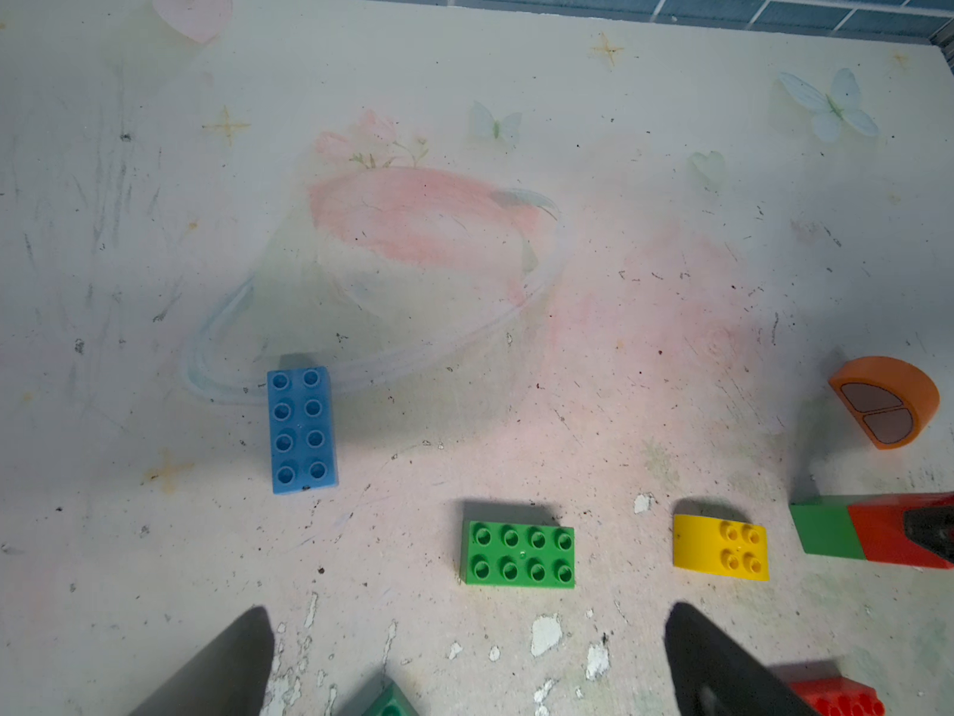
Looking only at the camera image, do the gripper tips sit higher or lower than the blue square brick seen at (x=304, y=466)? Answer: lower
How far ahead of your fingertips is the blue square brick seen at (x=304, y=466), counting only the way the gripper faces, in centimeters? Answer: 11.1
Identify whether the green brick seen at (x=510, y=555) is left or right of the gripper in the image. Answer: right
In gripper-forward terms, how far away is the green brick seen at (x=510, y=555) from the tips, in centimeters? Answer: 9.7
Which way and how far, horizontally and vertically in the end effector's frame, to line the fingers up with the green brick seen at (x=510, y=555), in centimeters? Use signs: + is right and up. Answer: (2.3, -9.4)
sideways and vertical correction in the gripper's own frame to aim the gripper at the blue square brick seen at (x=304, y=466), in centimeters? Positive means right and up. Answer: (-8.8, -4.6)
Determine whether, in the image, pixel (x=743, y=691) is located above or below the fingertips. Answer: below
